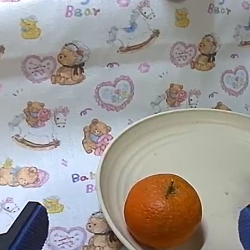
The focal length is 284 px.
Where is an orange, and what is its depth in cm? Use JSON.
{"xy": [162, 210], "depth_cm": 15.8}
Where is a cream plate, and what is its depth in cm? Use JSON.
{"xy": [212, 145], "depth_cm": 26.1}
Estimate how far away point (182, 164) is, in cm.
24.1
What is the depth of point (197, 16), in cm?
24.6
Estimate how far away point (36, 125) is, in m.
0.24
